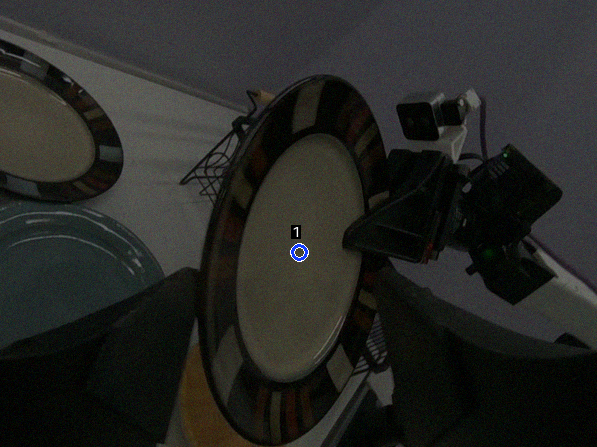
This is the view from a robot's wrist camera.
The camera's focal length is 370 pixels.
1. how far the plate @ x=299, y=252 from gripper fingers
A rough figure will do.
0.09 meters.
